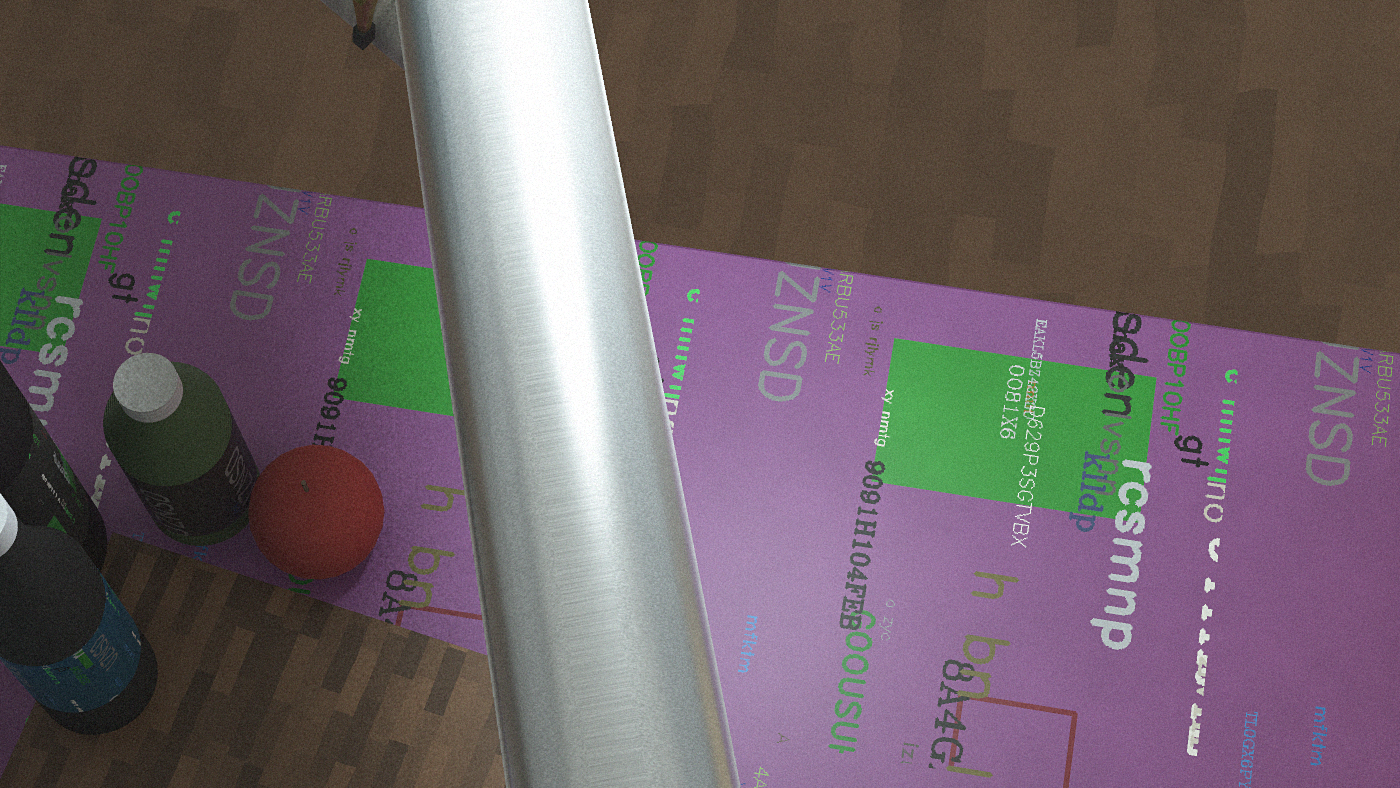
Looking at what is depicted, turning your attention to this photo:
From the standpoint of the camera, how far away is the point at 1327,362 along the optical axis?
54.40 inches

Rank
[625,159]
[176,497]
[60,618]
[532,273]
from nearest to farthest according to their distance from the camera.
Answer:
[532,273], [60,618], [176,497], [625,159]

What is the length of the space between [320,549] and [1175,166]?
114.7 cm

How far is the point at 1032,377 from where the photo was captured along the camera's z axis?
1382 millimetres

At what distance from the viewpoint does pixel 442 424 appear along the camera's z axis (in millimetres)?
1379

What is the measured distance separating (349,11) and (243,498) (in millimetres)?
250

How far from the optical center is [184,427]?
125.3 centimetres

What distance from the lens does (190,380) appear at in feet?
4.145

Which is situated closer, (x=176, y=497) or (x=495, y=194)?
(x=495, y=194)

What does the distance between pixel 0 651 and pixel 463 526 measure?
25.5 centimetres

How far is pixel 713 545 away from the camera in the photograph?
1350 millimetres

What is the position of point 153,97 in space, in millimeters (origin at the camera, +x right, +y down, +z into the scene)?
(-472, -256, 2294)

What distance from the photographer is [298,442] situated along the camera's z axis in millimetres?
1377

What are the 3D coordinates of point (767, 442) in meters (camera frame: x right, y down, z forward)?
(0.035, 0.025, 1.371)

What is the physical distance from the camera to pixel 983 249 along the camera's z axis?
222.1 cm

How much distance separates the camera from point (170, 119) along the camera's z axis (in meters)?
2.285

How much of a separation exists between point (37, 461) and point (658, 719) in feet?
1.708

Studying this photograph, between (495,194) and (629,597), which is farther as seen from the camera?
(495,194)

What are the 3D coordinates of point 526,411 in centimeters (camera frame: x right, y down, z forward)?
(-5.6, 0.6, 86.3)

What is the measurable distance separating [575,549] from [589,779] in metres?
0.079

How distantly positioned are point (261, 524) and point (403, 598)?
0.278 ft

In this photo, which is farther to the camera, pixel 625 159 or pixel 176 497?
pixel 625 159

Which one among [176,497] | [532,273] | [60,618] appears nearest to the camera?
[532,273]
